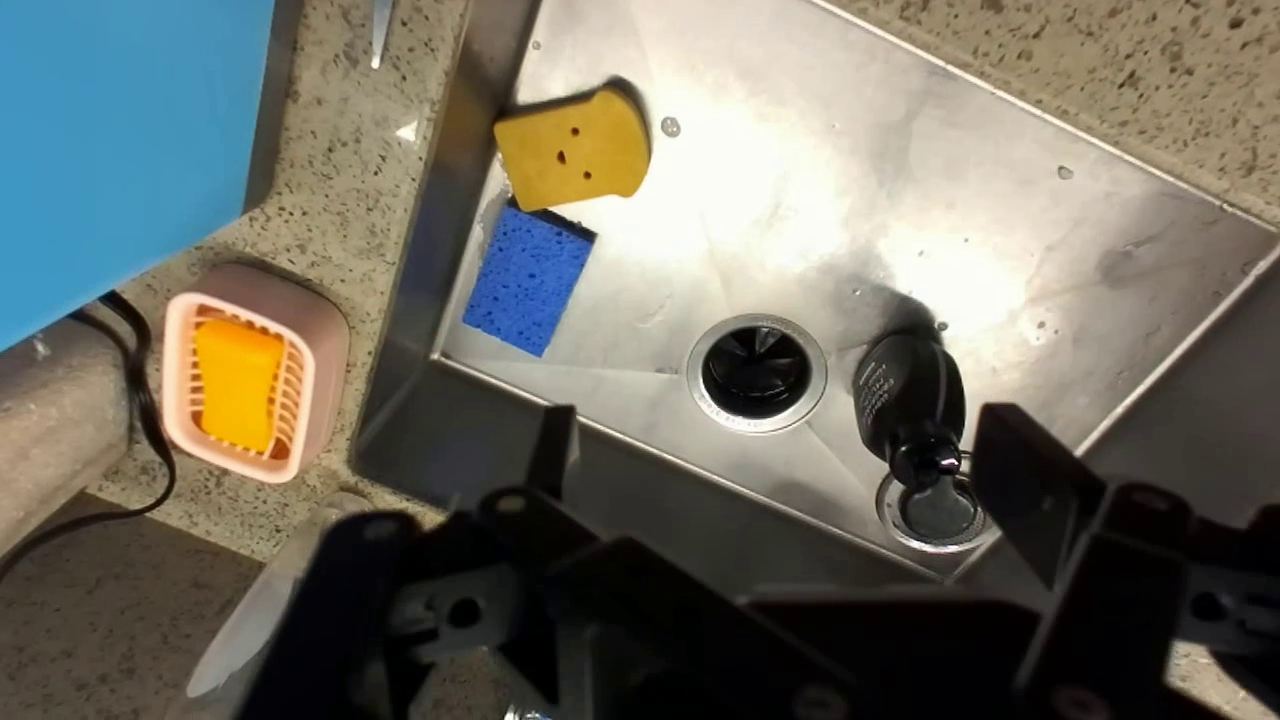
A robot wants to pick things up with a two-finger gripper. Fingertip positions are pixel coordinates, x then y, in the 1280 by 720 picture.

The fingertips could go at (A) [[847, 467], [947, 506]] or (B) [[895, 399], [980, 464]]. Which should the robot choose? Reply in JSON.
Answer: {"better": "B", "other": "misses"}

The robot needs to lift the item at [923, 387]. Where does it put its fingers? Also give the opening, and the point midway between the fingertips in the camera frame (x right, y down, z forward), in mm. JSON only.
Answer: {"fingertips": [[865, 457], [966, 475]], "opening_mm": 70, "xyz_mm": [187, 73, 506]}

